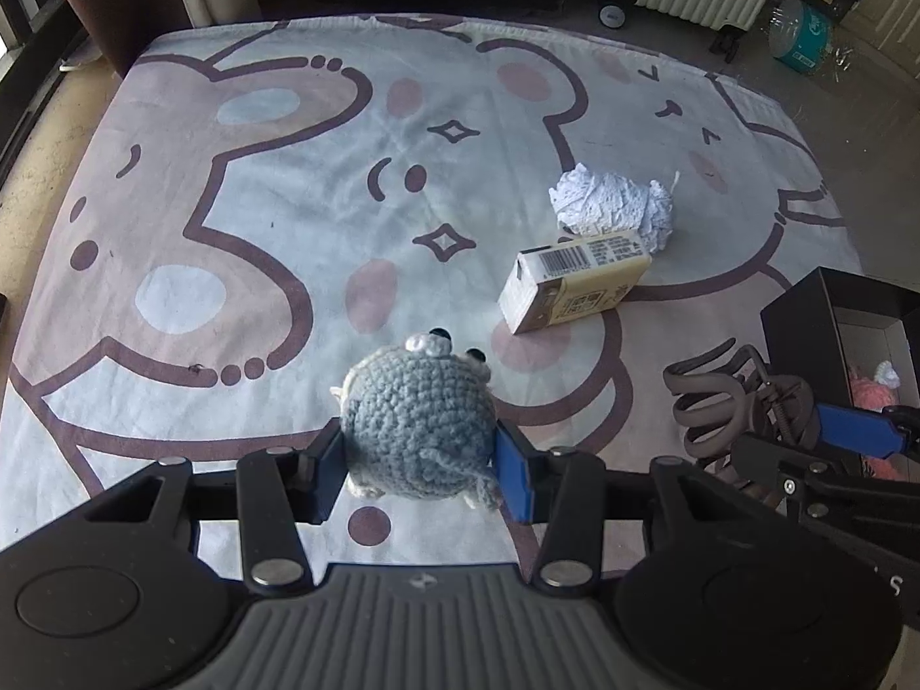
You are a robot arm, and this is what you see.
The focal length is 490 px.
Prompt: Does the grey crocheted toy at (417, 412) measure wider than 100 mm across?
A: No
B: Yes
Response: A: No

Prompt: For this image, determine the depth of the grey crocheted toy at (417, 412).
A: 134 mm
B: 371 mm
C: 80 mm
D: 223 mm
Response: A: 134 mm

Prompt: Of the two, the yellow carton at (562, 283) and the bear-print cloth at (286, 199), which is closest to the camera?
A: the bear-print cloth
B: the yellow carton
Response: B: the yellow carton

